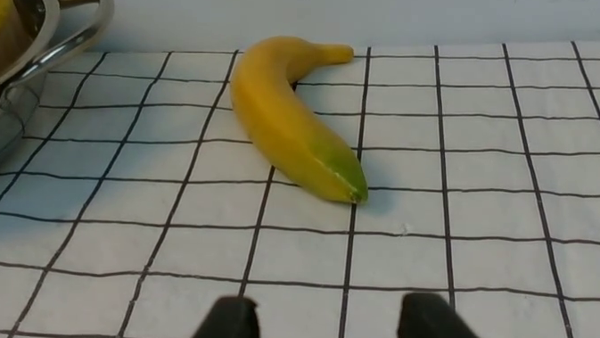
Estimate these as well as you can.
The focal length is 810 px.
Q: What's the distance from my viewpoint to pixel (x=139, y=68)? Use centimetres. Number only.
A: 58.6
Q: quick q: pixel (x=470, y=45) farther from cam than pixel (x=495, y=241)?
A: Yes
Q: How far apart are pixel (x=470, y=45) and pixel (x=462, y=222) in real space, point to point? Use centimetres. Number only.
A: 21.6
Q: i need the depth for pixel (x=406, y=195)
Use centimetres. Number only.
A: 43.4
Q: Is pixel (x=462, y=222) in front of pixel (x=111, y=25), as seen from the camera?
A: Yes
Q: Check whether the distance from the camera to pixel (x=3, y=230) is below 19 cm.
A: No
